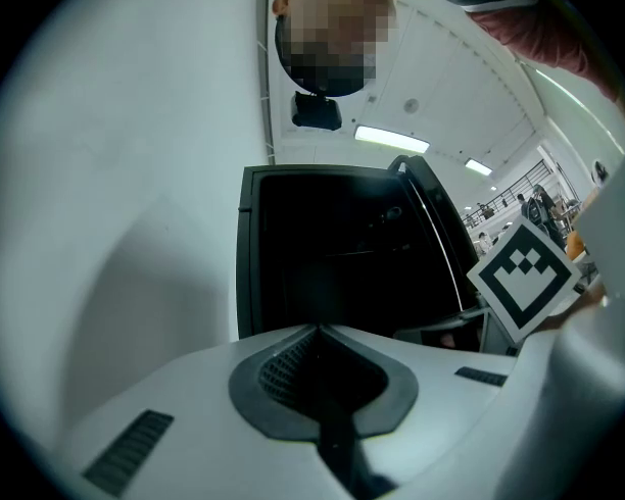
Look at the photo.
Q1. What's the camera depth reading for the spot at pixel (404, 368)?
[A] 2 cm
[B] 10 cm
[C] 5 cm
A1. [C] 5 cm

Q2. Can you tell me whether the spot at pixel (425, 188) or the spot at pixel (396, 376) is closer to the camera?
[A] the spot at pixel (425, 188)
[B] the spot at pixel (396, 376)
A2. [B] the spot at pixel (396, 376)

Q3. Is the camera more than 10 cm away from the spot at pixel (370, 363)?
[A] No
[B] Yes
A3. [A] No

Q4. For my depth test, please say which of the spot at pixel (306, 340) and the spot at pixel (231, 356) is the farther object.
[A] the spot at pixel (306, 340)
[B] the spot at pixel (231, 356)
A4. [A] the spot at pixel (306, 340)

Q5. What's the camera depth reading for the spot at pixel (290, 358)?
[A] 8 cm
[B] 3 cm
[C] 5 cm
A5. [A] 8 cm

Q6. Find the distance between the spot at pixel (404, 368) and the spot at pixel (425, 188).
[A] 71 cm
[B] 146 cm
[C] 17 cm
[D] 35 cm
A6. [D] 35 cm

Q7. Checking: how far is the spot at pixel (290, 358) from the spot at pixel (370, 363)?
[A] 4 cm
[B] 15 cm
[C] 10 cm
[D] 7 cm
A7. [A] 4 cm

